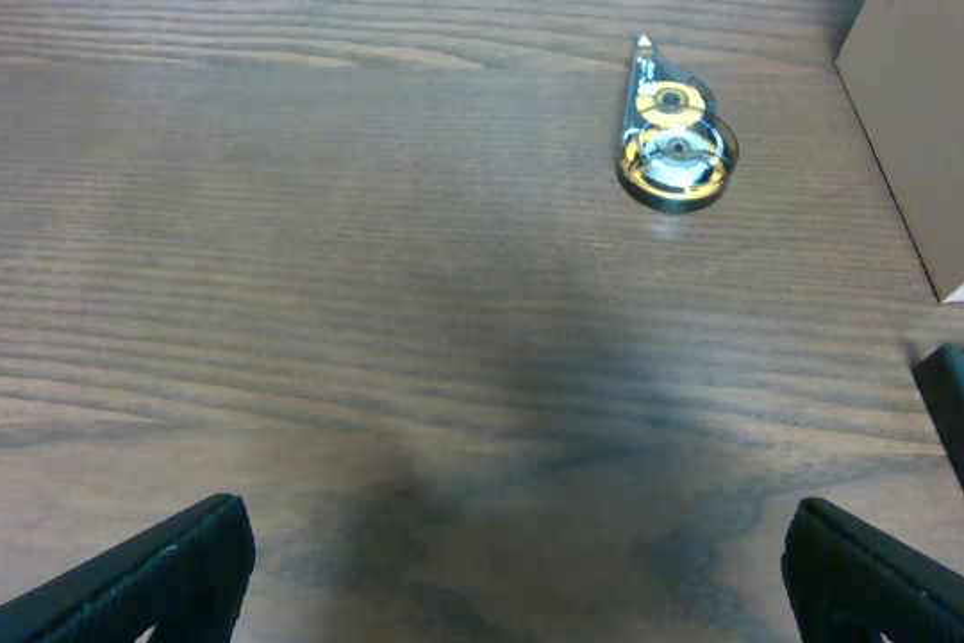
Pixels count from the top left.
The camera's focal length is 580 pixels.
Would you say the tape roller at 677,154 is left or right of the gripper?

right

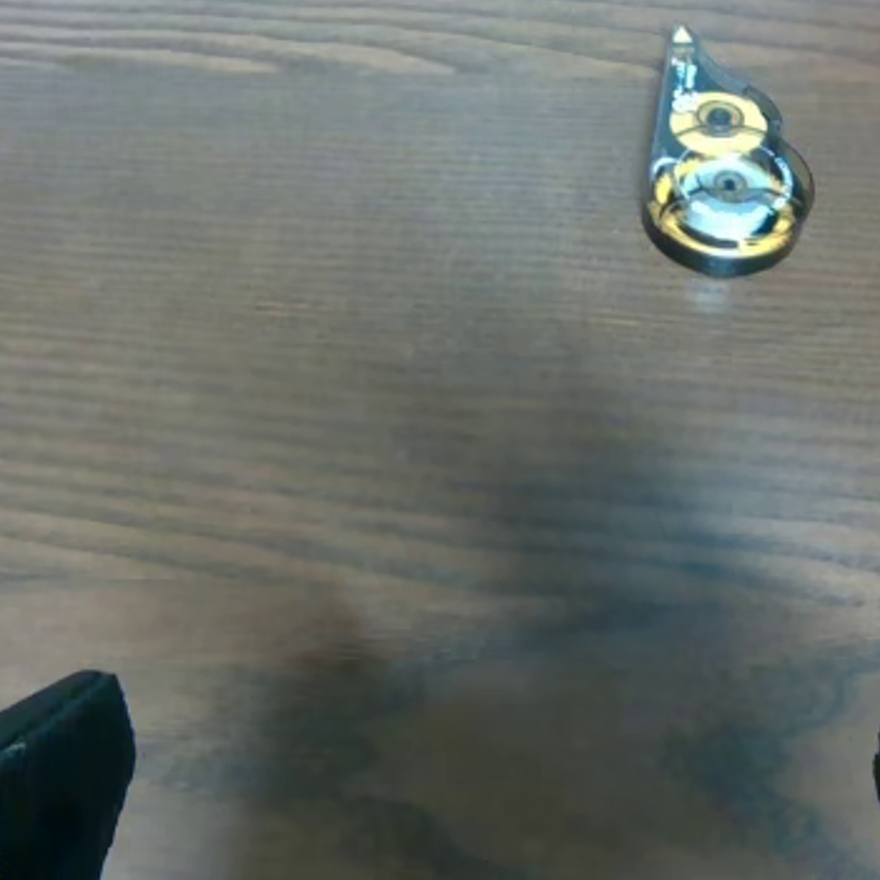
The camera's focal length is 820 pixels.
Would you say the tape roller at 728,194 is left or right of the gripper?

right

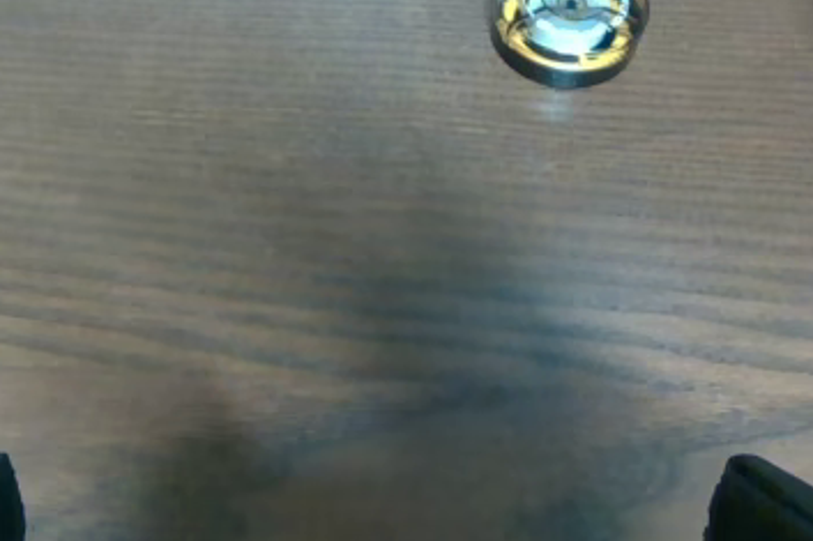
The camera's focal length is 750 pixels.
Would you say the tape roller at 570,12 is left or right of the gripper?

right

